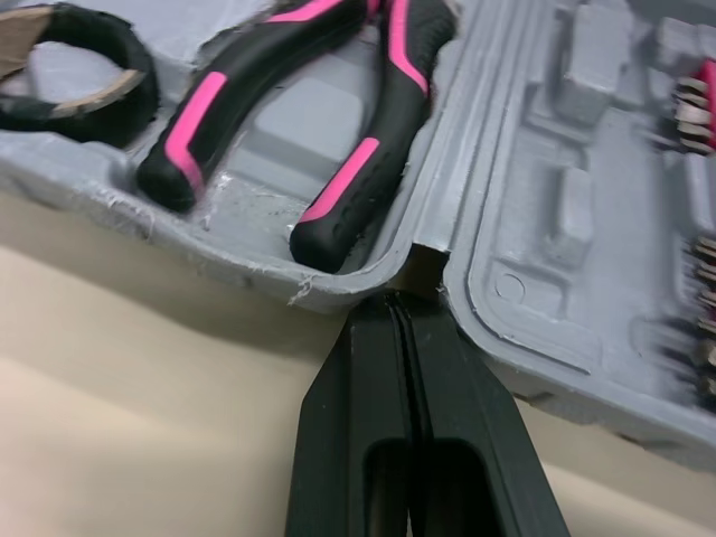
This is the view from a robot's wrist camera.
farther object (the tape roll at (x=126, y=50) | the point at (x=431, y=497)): the tape roll at (x=126, y=50)
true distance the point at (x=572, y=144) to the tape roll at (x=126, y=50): 11.8 cm
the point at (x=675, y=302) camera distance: 10.4 cm
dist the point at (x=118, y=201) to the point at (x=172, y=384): 3.7 cm
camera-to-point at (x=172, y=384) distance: 8.7 cm
